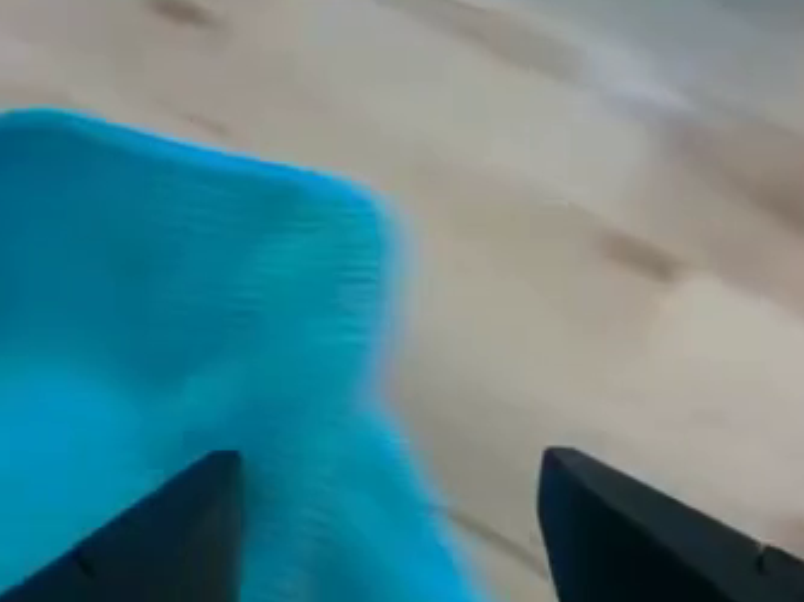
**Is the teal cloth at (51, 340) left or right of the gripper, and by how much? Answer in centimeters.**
Left: 6.3cm.

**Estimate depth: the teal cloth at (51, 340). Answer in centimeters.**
14.6cm.

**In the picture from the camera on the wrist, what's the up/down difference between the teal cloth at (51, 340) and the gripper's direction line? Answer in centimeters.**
Up: 0.7cm.

